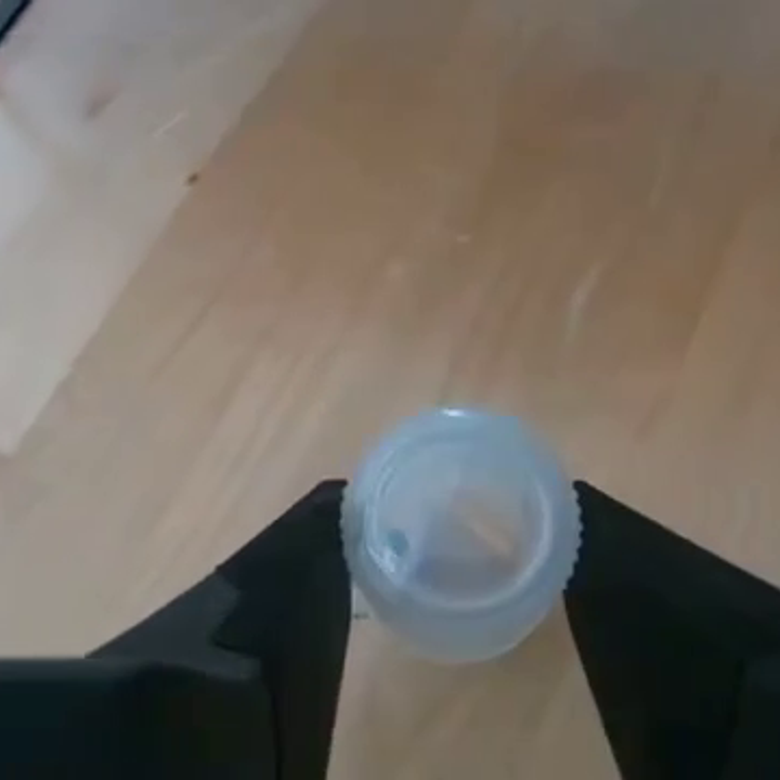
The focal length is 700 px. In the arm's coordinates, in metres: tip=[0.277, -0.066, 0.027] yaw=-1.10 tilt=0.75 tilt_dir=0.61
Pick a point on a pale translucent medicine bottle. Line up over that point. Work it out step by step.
Pale translucent medicine bottle: at (460, 531)
Spot straight below the gripper: (449, 519)
Error right in the image ~ 0.002 m
Error up in the image ~ -0.004 m
Image right, in the arm's axes = (cos(yaw), sin(yaw)) = (cos(-1.10), sin(-1.10)) = (0.454, -0.891)
Image up, in the arm's axes = (-sin(yaw), cos(yaw)) = (0.891, 0.454)
Move = error right * image right + error up * image up = 0.002 * (0.454, -0.891) + (-0.004) * (0.891, 0.454) = (-0.003, -0.004) m
Target = tip + move = (0.277, -0.066) + (-0.003, -0.004) = (0.274, -0.070) m
Distance to move = sqrt((-0.003)**2 + (-0.004)**2) = 0.005 m
Lined up already (within 0.02 m)? 0.005 < 0.02, so yes
